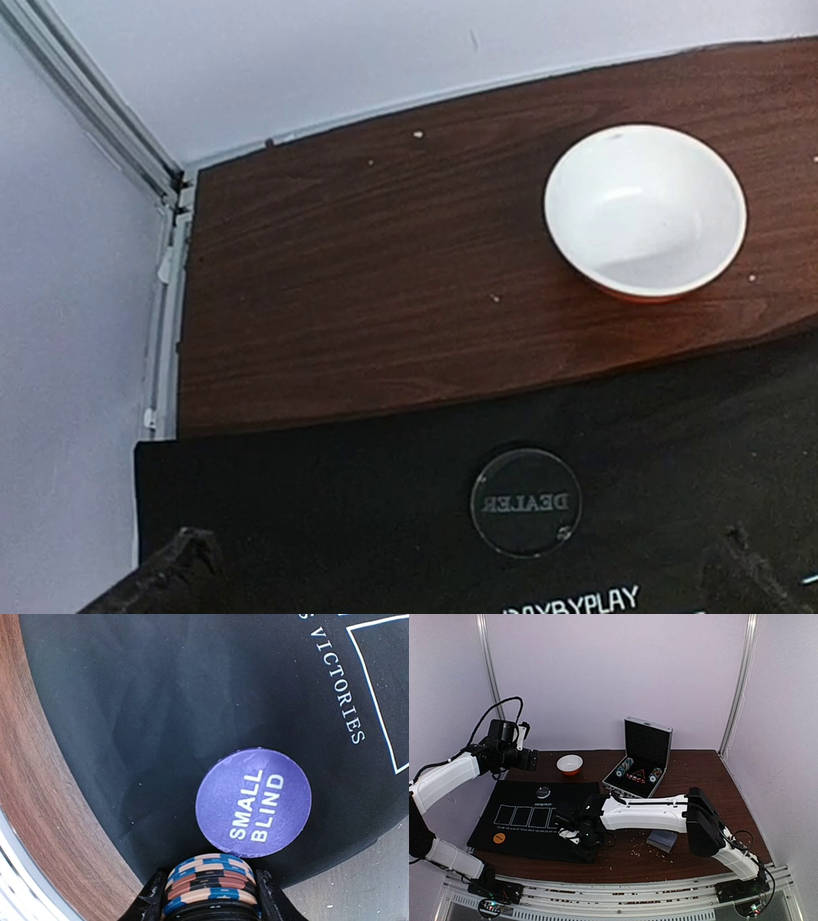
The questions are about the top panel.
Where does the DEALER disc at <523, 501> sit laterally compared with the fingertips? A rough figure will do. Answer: From here, 3 cm right.
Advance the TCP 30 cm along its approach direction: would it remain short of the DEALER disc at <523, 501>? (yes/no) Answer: No
